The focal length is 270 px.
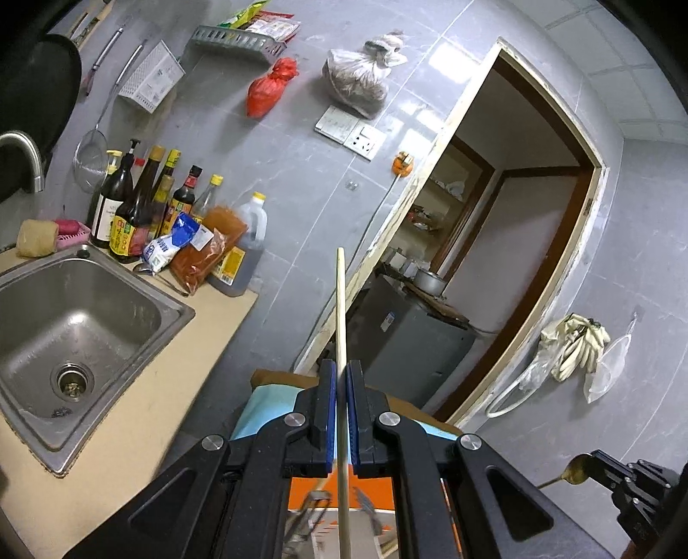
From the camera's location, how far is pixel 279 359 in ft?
2.61

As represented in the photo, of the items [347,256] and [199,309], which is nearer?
[199,309]

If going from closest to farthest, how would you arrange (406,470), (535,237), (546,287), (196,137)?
(406,470) → (196,137) → (546,287) → (535,237)

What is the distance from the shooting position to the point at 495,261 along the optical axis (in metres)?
1.45

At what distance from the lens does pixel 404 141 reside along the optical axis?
59.9 cm

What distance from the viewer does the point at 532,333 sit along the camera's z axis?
0.84m

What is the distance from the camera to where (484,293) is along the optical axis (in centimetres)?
143.1

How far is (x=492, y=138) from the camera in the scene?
1.51 metres

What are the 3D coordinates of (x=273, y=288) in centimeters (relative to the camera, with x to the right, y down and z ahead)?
(-18.3, -3.2, 71.6)

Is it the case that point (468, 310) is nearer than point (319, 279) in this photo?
No

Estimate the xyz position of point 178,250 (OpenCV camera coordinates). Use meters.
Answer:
(-0.373, -0.115, 0.525)

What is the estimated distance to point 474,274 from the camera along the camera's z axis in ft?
5.28

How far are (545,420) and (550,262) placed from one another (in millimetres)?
637

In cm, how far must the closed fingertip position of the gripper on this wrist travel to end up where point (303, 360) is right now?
71.0

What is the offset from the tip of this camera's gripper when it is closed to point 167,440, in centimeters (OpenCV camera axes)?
(-20.1, 13.0, 10.0)

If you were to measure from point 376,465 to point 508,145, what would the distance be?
2.22 m

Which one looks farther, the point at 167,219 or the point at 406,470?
the point at 167,219

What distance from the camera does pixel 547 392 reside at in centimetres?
74.3

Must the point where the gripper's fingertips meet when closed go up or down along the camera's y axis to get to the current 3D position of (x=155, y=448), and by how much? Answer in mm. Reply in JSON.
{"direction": "down", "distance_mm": 133}

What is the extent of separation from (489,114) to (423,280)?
4.252 ft

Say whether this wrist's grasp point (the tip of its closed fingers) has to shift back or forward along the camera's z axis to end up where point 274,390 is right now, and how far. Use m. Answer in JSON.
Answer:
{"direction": "forward", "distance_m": 0.295}

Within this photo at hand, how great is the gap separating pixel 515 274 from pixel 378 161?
1082mm

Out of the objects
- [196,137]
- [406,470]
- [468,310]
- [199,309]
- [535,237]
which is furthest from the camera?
[468,310]

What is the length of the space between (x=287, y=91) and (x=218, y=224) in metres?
0.40

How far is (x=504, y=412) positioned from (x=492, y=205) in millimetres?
1525

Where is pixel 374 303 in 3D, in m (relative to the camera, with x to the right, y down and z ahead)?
(0.199, 0.022, 1.512)

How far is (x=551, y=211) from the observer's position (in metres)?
1.07
